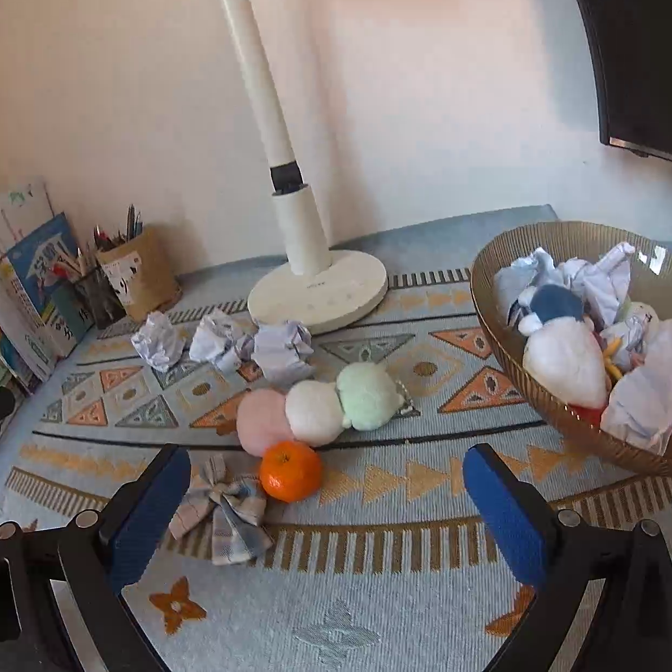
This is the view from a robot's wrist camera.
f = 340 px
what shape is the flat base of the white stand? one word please round
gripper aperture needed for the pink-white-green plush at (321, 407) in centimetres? 3.7 cm
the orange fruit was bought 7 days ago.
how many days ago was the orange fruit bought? 7 days ago
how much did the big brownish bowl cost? i can't tell its price from the photo.
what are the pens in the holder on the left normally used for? they're normally used for writing or drawing.
